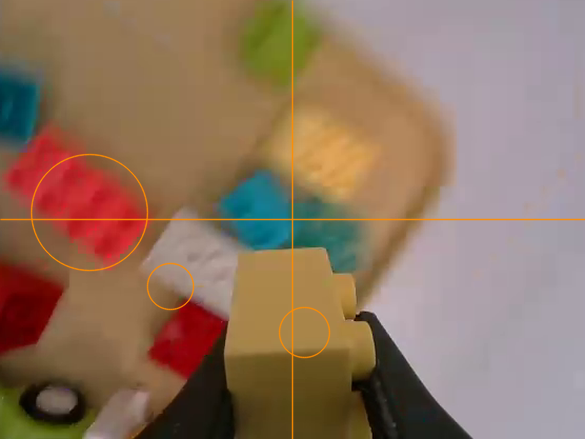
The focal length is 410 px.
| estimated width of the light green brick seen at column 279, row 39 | 3.6 cm. |
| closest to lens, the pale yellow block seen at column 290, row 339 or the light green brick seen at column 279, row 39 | The pale yellow block. |
